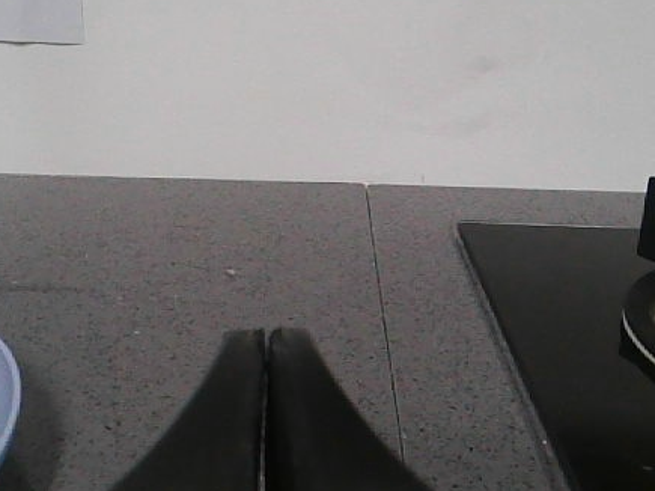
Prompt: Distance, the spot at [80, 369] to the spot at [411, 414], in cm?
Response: 15.3

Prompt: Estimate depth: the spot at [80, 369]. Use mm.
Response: 346

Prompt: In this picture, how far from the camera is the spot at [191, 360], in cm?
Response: 35.5

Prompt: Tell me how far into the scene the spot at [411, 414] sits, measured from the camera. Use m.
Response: 0.328

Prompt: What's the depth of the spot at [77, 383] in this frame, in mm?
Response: 337

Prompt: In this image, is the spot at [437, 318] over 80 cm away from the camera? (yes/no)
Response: No.

